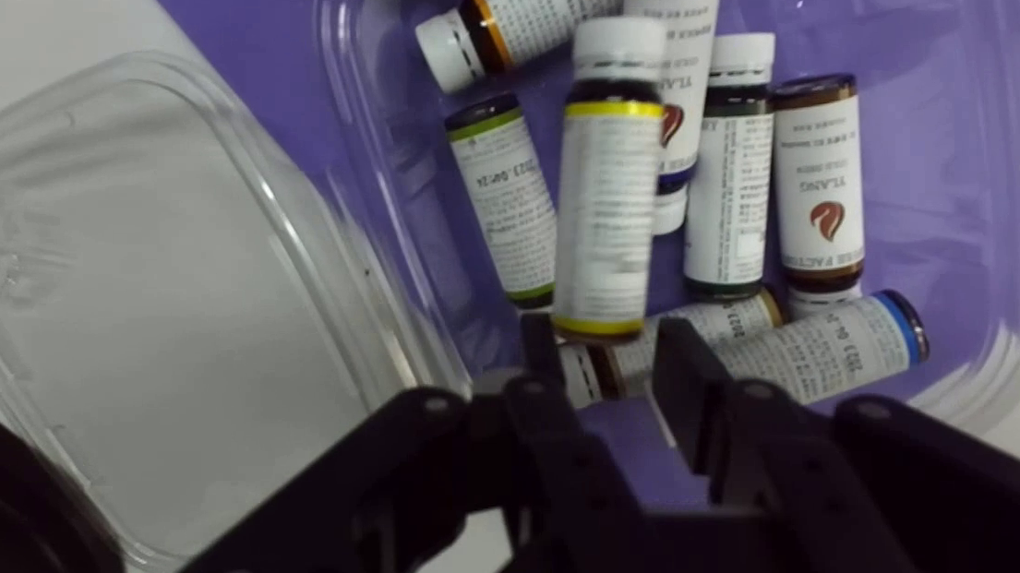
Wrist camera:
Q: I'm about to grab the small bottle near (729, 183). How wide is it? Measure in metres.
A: about 0.021 metres
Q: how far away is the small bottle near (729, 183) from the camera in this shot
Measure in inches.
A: about 7.7 inches
